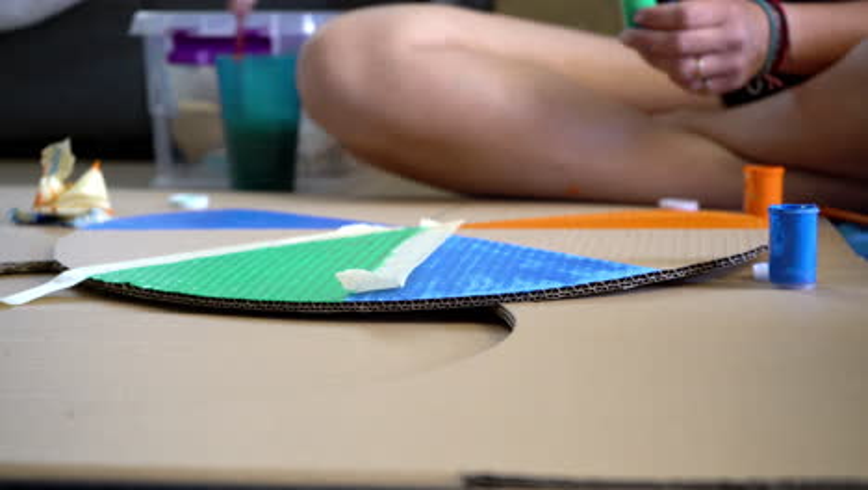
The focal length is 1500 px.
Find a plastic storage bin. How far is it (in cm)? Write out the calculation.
Position in the image: (197, 82)
Opposite edges: (153, 182), (258, 12)
Span in pixels = √((258 − 153)² + (182 − 12)²) = 200 px
Physical span ≈ 22.2 cm
Depth = focal length × physical span / span in pixels = 1500 × 22.2 / 200 = 166.5 cm
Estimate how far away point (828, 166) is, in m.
1.221
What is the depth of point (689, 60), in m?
1.131
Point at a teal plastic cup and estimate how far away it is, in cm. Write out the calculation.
Position in the image: (260, 119)
Opposite edges: (255, 56), (266, 190)
Span in pixels = √((266 − 255)² + (190 − 56)²) = 134 px
Physical span ≈ 13.7 cm
Depth = focal length × physical span / span in pixels = 1500 × 13.7 / 134 = 153.4 cm
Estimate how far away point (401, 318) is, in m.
0.895
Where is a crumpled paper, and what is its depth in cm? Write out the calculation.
Position in the image: (65, 193)
Opposite edges: (10, 214), (104, 179)
Span in pixels = √((104 − 10)² + (214 − 179)²) = 100 px
Physical span ≈ 8.1 cm
Depth = focal length × physical span / span in pixels = 1500 × 8.1 / 100 = 121.5 cm
